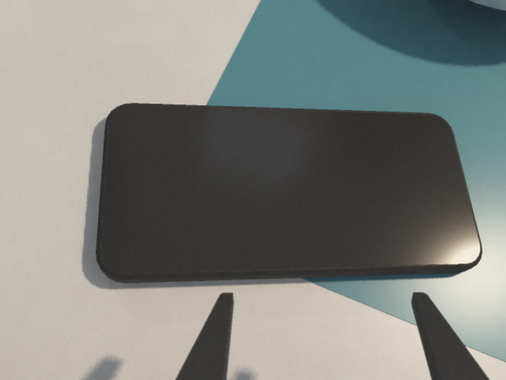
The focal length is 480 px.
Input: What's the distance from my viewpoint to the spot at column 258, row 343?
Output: Approximately 7 inches
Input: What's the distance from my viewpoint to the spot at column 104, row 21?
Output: Approximately 8 inches
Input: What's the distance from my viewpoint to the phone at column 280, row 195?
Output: Approximately 7 inches
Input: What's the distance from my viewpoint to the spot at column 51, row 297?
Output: Approximately 6 inches
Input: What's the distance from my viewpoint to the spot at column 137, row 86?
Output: Approximately 8 inches
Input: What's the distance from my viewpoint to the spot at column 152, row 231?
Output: Approximately 7 inches
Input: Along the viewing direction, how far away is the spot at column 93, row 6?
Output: Approximately 8 inches
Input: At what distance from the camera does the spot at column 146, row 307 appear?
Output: Approximately 7 inches
